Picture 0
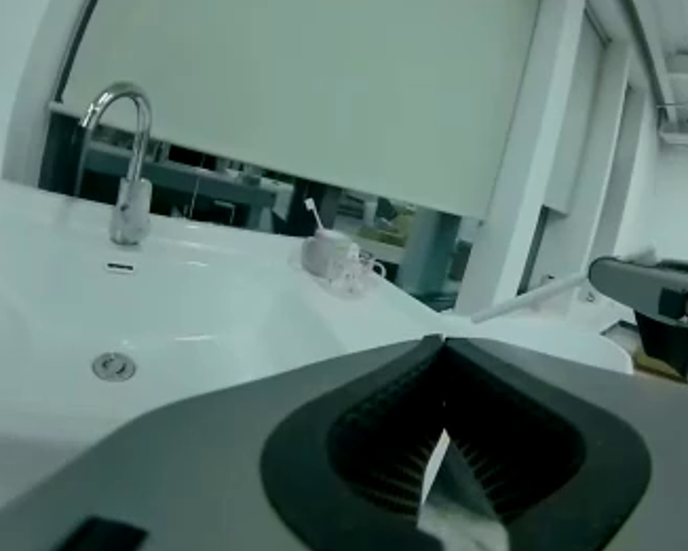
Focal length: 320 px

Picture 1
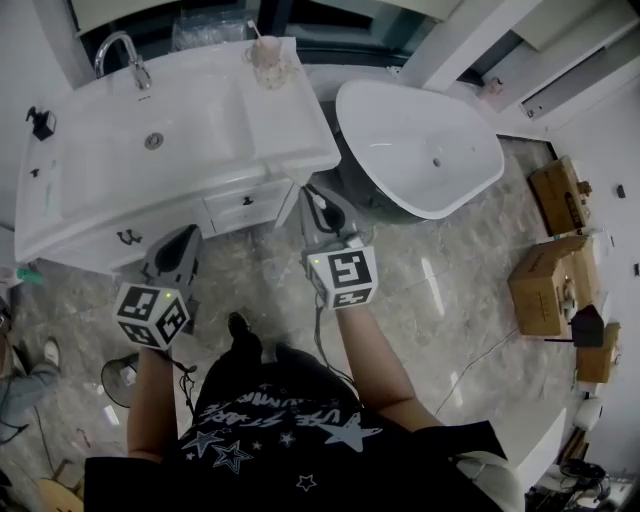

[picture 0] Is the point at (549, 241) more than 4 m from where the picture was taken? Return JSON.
{"value": false}
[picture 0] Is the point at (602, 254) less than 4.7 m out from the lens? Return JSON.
{"value": true}
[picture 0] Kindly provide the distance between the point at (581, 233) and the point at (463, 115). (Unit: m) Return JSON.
{"value_m": 1.45}
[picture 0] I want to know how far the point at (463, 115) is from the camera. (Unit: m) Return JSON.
{"value_m": 1.10}
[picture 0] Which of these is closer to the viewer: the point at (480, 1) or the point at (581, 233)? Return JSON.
{"value": "point at (480, 1)"}
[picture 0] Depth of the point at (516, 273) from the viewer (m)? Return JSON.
{"value_m": 1.41}
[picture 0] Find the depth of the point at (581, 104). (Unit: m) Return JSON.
{"value_m": 1.55}
